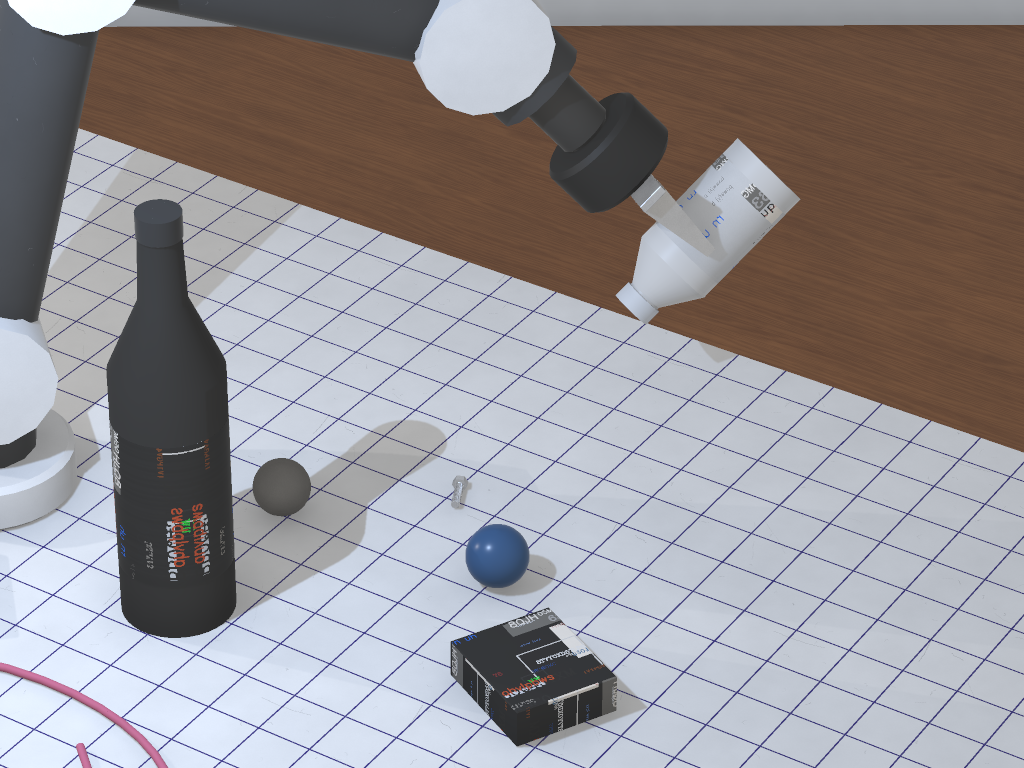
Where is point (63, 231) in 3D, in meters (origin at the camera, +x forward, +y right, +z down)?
(2.875, -0.343, -0.117)

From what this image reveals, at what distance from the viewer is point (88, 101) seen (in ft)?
15.01

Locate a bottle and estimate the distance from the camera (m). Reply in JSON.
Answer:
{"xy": [725, 221], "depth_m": 2.613}

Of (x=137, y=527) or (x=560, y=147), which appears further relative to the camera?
(x=560, y=147)

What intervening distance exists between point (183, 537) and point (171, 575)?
31 millimetres

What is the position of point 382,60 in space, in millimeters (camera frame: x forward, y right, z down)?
(4667, -161, -402)

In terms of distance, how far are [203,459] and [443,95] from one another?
0.32 meters

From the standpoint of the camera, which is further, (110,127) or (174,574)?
(110,127)

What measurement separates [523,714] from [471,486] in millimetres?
286

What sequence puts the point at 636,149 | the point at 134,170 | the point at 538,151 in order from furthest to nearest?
the point at 538,151 → the point at 134,170 → the point at 636,149

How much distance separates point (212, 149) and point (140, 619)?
2078 millimetres

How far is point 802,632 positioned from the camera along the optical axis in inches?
96.80

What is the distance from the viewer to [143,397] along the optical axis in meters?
2.35

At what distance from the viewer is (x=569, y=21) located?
15.559ft

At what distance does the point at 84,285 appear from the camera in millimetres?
2811

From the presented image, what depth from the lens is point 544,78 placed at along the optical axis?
255.1cm

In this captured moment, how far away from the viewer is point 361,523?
255.8cm

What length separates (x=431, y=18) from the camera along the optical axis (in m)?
2.51
